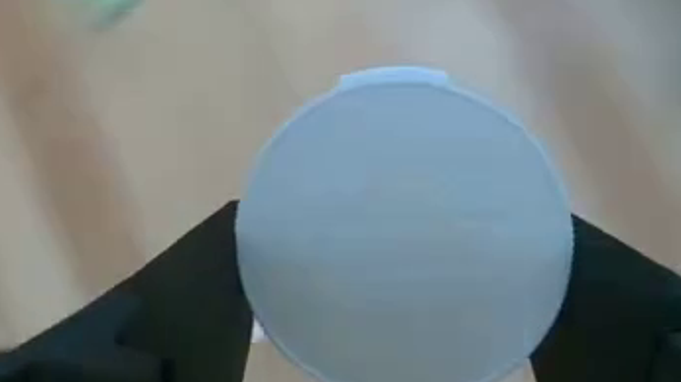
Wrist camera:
1. distance gripper fingertips→the round white cap near column 402, row 233? A rough figure will do. If it isn't there, say "can't see it".
approximately 3 centimetres
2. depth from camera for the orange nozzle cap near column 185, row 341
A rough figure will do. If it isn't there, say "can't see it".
can't see it
